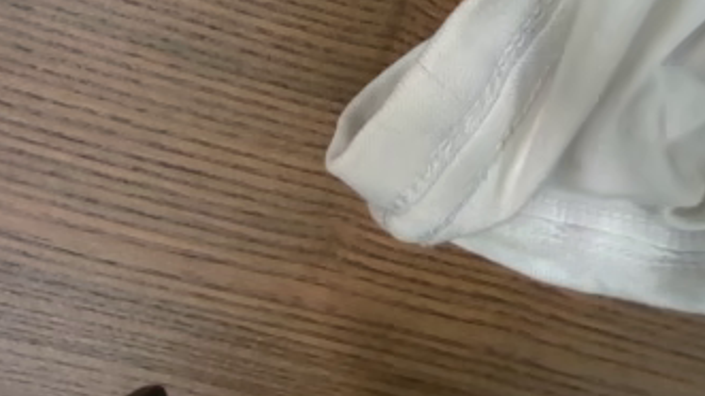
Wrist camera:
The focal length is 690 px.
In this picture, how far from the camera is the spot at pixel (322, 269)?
15.0 centimetres
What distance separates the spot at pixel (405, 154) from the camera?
11.8 centimetres
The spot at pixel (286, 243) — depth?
14.9 centimetres
